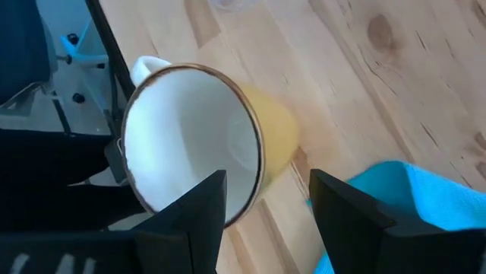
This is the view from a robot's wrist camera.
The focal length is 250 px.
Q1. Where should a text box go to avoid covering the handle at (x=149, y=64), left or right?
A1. right

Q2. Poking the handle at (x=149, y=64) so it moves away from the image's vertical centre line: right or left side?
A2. right

